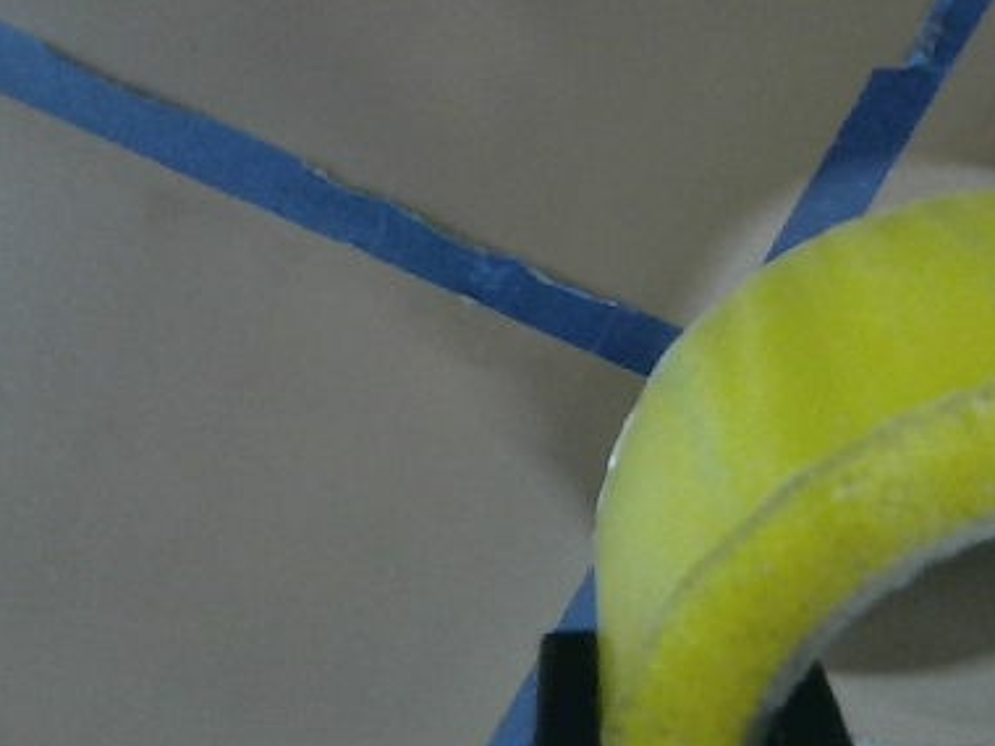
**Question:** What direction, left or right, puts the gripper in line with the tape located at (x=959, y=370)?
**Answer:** The tape located at (x=959, y=370)? right.

